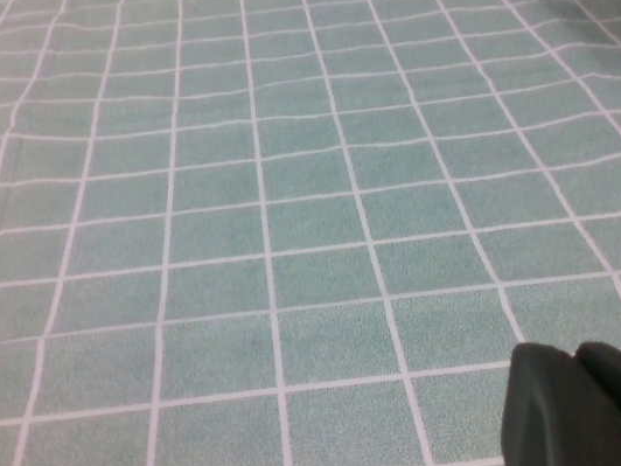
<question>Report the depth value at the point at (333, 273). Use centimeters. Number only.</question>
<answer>29.6</answer>
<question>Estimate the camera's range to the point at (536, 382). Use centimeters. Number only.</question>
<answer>9.5</answer>
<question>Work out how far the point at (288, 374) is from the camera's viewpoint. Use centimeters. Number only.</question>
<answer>25.8</answer>
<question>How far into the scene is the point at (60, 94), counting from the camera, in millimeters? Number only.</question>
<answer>421</answer>
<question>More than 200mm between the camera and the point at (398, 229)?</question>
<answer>Yep.</answer>
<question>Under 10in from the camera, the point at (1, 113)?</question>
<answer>Nope.</answer>
